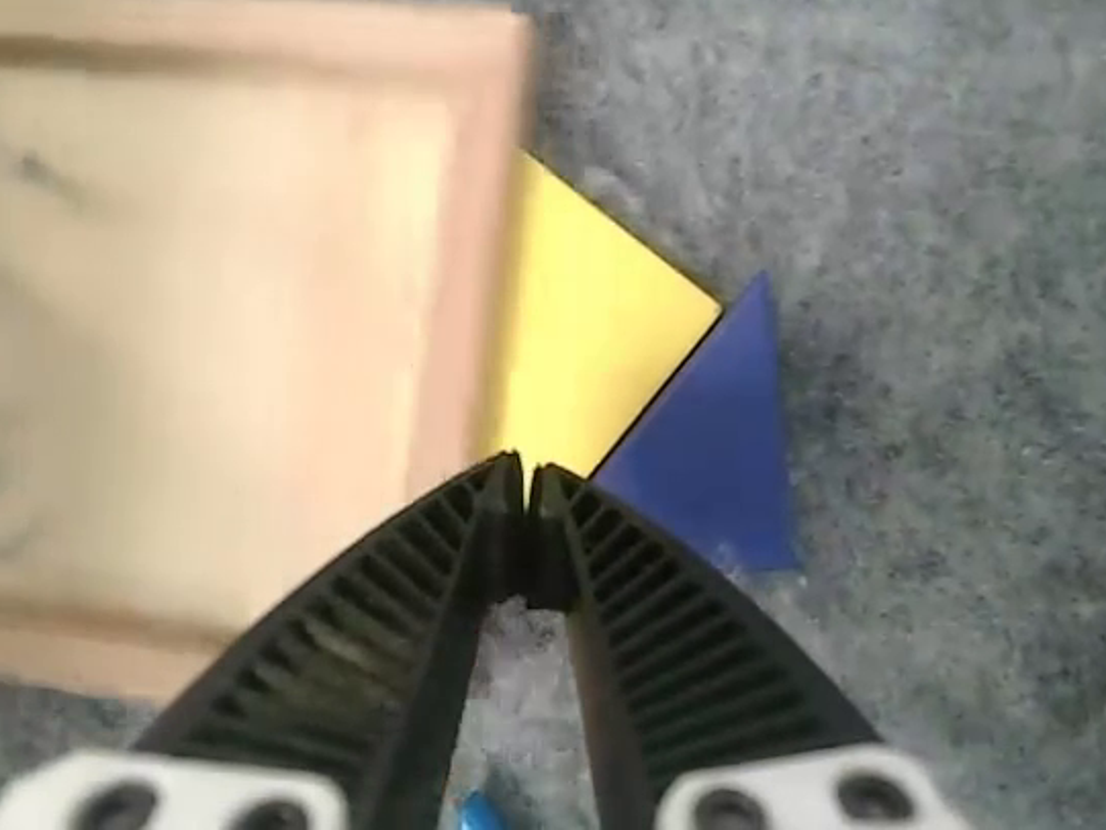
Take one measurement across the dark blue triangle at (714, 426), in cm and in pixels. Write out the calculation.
Actual size ≈ 2.5 cm
Endpoints: (626, 434), (783, 421)
Size in the image = √((783 − 626)² + (434 − 421)²) = 158 px
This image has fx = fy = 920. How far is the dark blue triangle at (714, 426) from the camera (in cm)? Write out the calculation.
Distance = focal length × actual size ÷ size in the image = 920 × 2.5 ÷ 158 = 14.6 cm
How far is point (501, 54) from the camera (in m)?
0.157
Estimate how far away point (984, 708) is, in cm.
15.1
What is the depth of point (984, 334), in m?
0.154
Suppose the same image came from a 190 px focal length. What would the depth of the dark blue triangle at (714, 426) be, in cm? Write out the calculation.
Distance = focal length × actual size ÷ size in the image = 190 × 2.5 ÷ 158 = 3.0 cm
